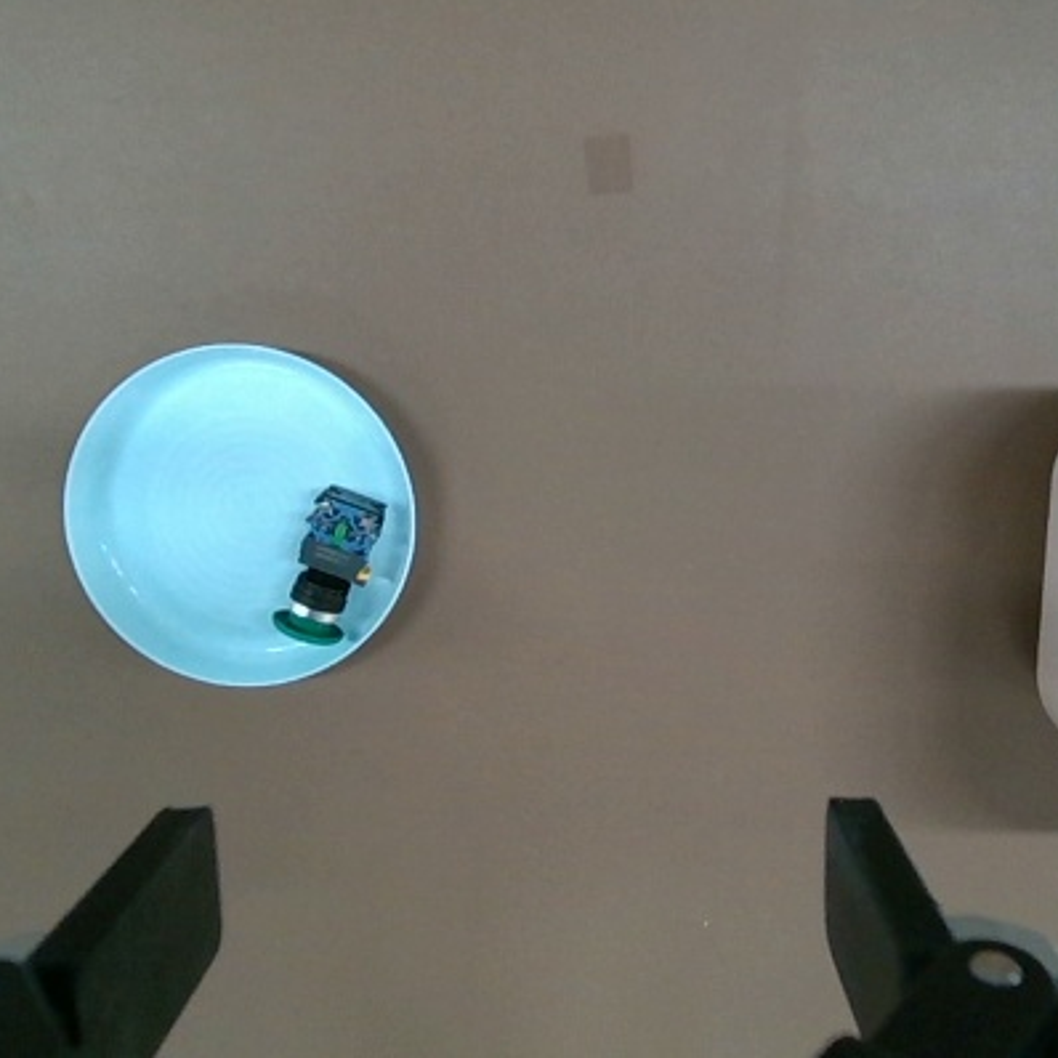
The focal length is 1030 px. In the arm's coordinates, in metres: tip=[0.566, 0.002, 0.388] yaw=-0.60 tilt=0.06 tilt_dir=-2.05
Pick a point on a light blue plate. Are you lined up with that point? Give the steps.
Light blue plate: pixel (203, 458)
Where the gripper would land: (569, 438)
Gap right in the image ~ -0.197 m
Gap up in the image ~ -0.006 m
Image right, in the arm's axes = (cos(yaw), sin(yaw)) = (cos(-0.60), sin(-0.60)) = (0.825, -0.565)
Image up, in the arm's axes = (-sin(yaw), cos(yaw)) = (0.565, 0.825)
Move = gap right * image right + gap up * image up = -0.197 * (0.825, -0.565) + (-0.006) * (0.565, 0.825) = (-0.166, 0.106) m
New position = tip + move = (0.566, 0.002) + (-0.166, 0.106) = (0.400, 0.108) m
Distance to move = sqrt((-0.166)**2 + 0.106**2) = 0.197 m
Lined up (within 0.02 m)? 0.197 >= 0.02, so no
